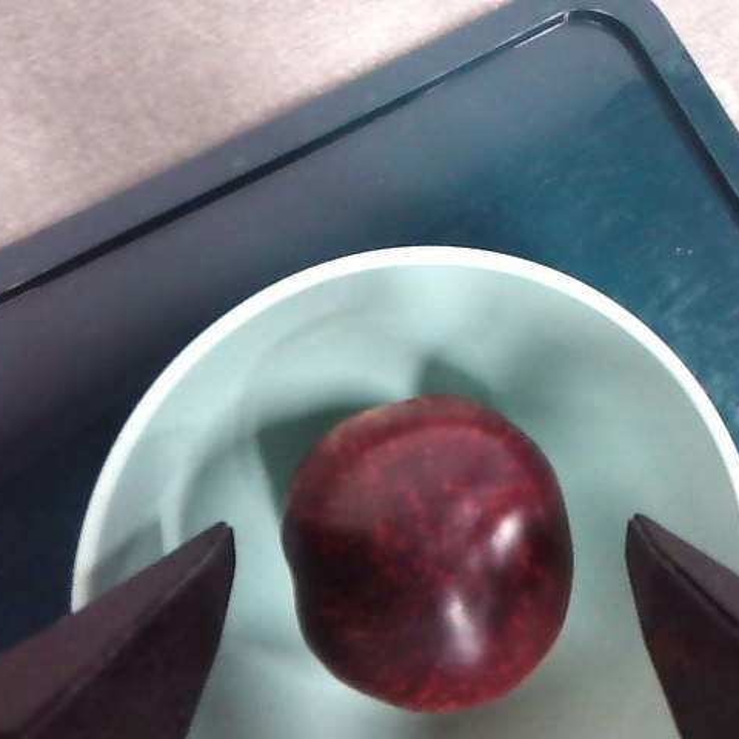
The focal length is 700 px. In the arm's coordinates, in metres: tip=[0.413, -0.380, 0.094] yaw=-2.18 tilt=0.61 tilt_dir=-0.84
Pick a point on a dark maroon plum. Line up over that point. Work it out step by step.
Dark maroon plum: at (430, 550)
Going straight down, the gripper lands at: (439, 538)
Offset right in the image ≈ -0.002 m
Offset up in the image ≈ -0.002 m
Image right, in the arm's axes = (cos(yaw), sin(yaw)) = (cos(-2.18), sin(-2.18)) = (-0.572, -0.820)
Image up, in the arm's axes = (-sin(yaw), cos(yaw)) = (0.820, -0.572)
Move = offset right * image right + offset up * image up = -0.002 * (-0.572, -0.820) + (-0.002) * (0.820, -0.572) = (0.000, 0.003) m
New position = tip + move = (0.413, -0.380) + (0.000, 0.003) = (0.413, -0.377) m
Length of the move = sqrt(0.000^2 + 0.003^2) = 0.003 m
Lined up already (within 0.02 m)? 0.003 < 0.02, so yes
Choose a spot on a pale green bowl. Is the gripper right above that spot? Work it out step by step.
Pale green bowl: at (653, 402)
Going straight down, the gripper lands at: (439, 538)
Offset right in the image ≈ 0.051 m
Offset up in the image ≈ 0.028 m
Image right, in the arm's axes = (cos(yaw), sin(yaw)) = (cos(-2.18), sin(-2.18)) = (-0.572, -0.820)
Image up, in the arm's axes = (-sin(yaw), cos(yaw)) = (0.820, -0.572)
Move = offset right * image right + offset up * image up = 0.051 * (-0.572, -0.820) + 0.028 * (0.820, -0.572) = (-0.006, -0.058) m
New position = tip + move = (0.413, -0.380) + (-0.006, -0.058) = (0.407, -0.438) m
Length of the move = sqrt((-0.006)^2 + (-0.058)^2) = 0.058 m
Lined up (within 0.02 m)? 0.058 >= 0.02, so no
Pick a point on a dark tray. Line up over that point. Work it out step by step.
Dark tray: at (545, 185)
Going straight down, the gripper lands at: (439, 538)
Offset right in the image ≈ 0.040 m
Offset up in the image ≈ 0.098 m
Image right, in the arm's axes = (cos(yaw), sin(yaw)) = (cos(-2.18), sin(-2.18)) = (-0.572, -0.820)
Image up, in the arm's axes = (-sin(yaw), cos(yaw)) = (0.820, -0.572)
Move = offset right * image right + offset up * image up = 0.040 * (-0.572, -0.820) + 0.098 * (0.820, -0.572) = (0.057, -0.089) m
New position = tip + move = (0.413, -0.380) + (0.057, -0.089) = (0.470, -0.469) m
Length of the move = sqrt(0.057^2 + (-0.089)^2) = 0.106 m
Lined up already (within 0.02 m)? 0.106 >= 0.02, so no
